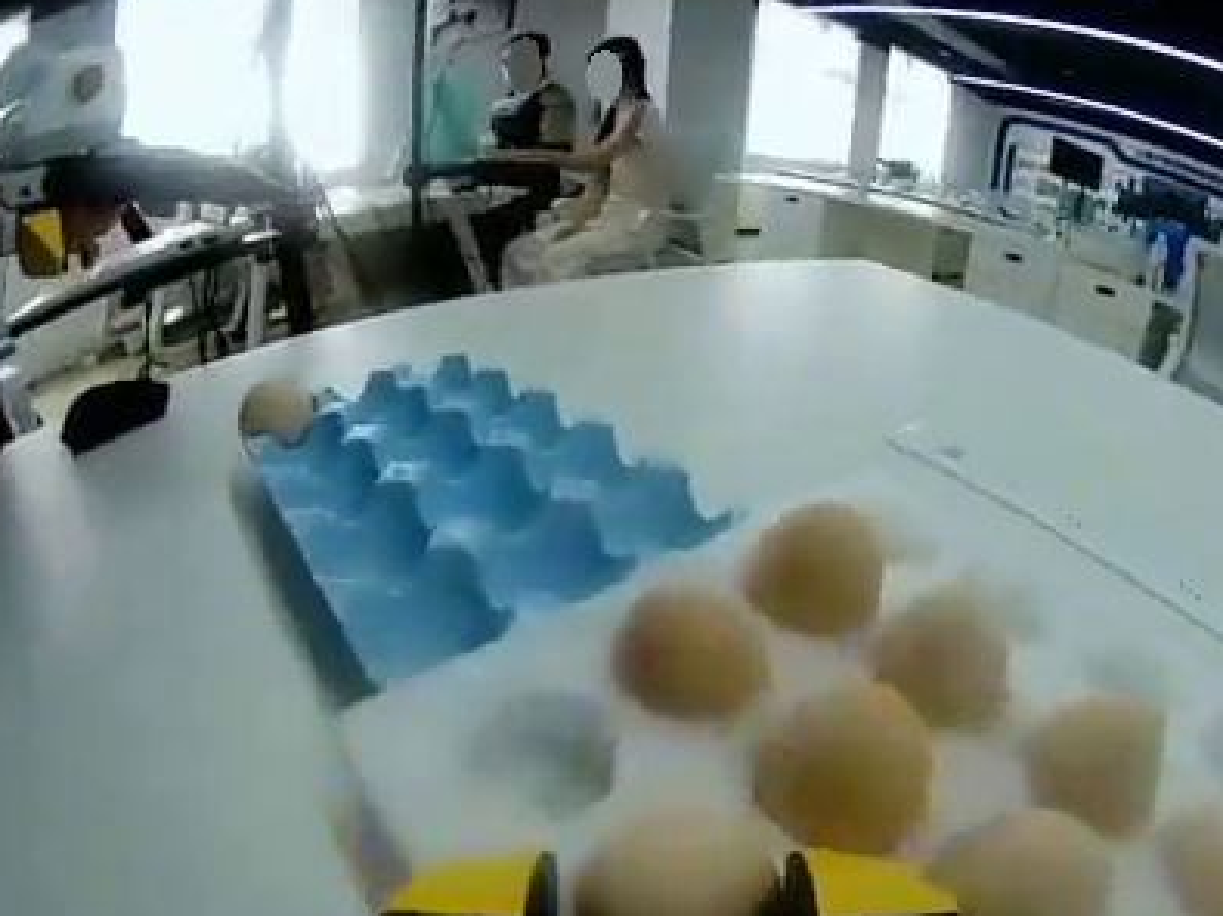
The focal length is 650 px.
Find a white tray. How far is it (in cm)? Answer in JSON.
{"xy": [478, 759], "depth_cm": 14.2}
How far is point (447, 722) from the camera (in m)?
0.149
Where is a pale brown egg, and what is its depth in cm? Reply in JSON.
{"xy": [692, 654], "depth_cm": 16.0}
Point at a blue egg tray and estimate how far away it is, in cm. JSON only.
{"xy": [478, 496], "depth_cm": 24.5}
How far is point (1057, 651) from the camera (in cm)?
17.9
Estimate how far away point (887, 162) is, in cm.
486.7
